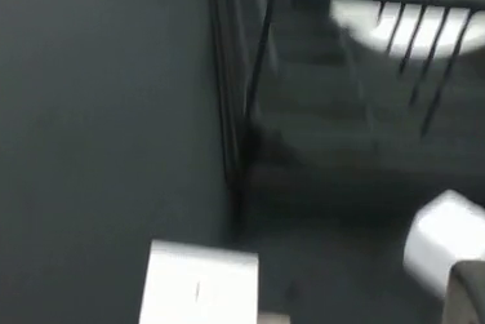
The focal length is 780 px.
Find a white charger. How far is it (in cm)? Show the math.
Position in the image: (197, 313)
Endpoints: (141, 307), (256, 322)
Span in pixels = sqrt((256 - 141)^2 + (322 - 307)^2) = 116 px
Actual span: about 5.4 cm
Depth = focal length * actual span / span in pixels = 780 * 5.4 / 116 = 36.3 cm
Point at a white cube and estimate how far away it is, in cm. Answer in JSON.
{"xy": [449, 240], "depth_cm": 42.2}
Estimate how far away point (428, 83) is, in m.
0.563
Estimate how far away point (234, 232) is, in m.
0.447
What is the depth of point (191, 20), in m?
0.641
